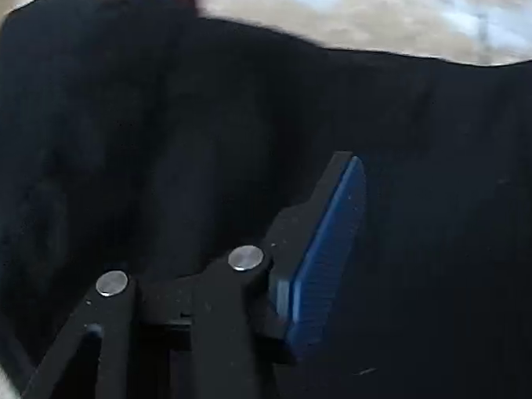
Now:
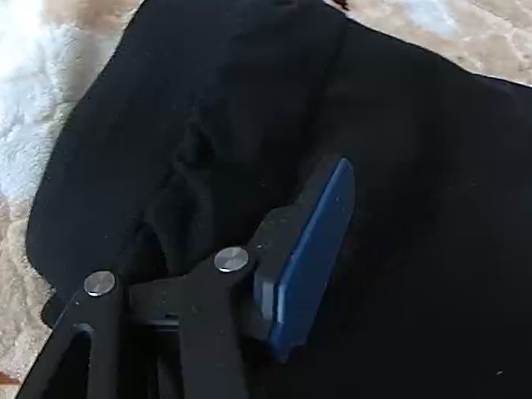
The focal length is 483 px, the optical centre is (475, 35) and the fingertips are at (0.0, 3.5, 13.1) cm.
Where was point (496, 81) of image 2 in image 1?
[372, 55]
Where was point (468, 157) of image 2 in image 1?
[331, 141]
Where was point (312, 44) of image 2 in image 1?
[146, 45]
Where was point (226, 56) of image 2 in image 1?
[70, 66]
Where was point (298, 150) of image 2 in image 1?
[146, 153]
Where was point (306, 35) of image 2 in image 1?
[139, 37]
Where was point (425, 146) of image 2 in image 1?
[279, 134]
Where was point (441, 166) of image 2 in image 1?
[297, 154]
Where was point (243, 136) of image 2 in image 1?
[90, 143]
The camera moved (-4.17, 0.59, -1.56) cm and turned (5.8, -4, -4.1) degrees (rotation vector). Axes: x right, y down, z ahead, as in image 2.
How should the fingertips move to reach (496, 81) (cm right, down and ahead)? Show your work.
In image 1: (372, 55)
Lens distortion: small
Corrected for the turn = (372, 55) rotated by (-5.8, 4, 4.1) degrees = (403, 98)
Shift in x = 403 − 496 = -93 px
Pixels from centre = 403 − 475 = -72 px
Depth = (focal length × move right − pixels from centre × move ahead) / shift = (483 × (-4.17) − (-72) × (-1.56)) / (-93) = (-2014.11 − 112.32) / (-93) = -2126.43 / (-93) = 22.9 cm
Right of the camera = (x − centre x) × depth / focal length = (496 − 475) × 22.9 / 483 = 1.0 cm
Down from the camera = (y − centre y) × depth / focal length = (81 − 35) × 22.9 / 483 = 2.2 cm
From the fingertips = (right, down, depth) − fingertips = (1.0, 2.2, 22.9) − (0.0, 3.5, 13.1) = (1.0, -1.3, 9.8) cm
Would the fingertips close on that exact spot? no
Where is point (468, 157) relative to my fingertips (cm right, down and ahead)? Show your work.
In image 1: (331, 141)
Lens distortion: small
Corrected for the turn = (331, 141) rotated by (-5.8, 4, 4.1) degrees = (355, 181)
Shift in x = 355 − 468 = -113 px
Pixels from centre = 355 − 475 = -120 px
Depth = (focal length × move right − pixels from centre × move ahead) / shift = (483 × (-4.17) − (-120) × (-1.56)) / (-113) = (-2014.11 − 187.2) / (-113) = -2201.31 / (-113) = 19.5 cm
Right of the camera = (x − centre x) × depth / focal length = (468 − 475) × 19.5 / 483 = -0.3 cm
Down from the camera = (y − centre y) × depth / focal length = (157 − 35) × 19.5 / 483 = 4.9 cm
From the fingertips = (right, down, depth) − fingertips = (-0.3, 4.9, 19.5) − (0.0, 3.5, 13.1) = (-0.3, 1.4, 6.4) cm
Would the fingertips close on that exact spot? no
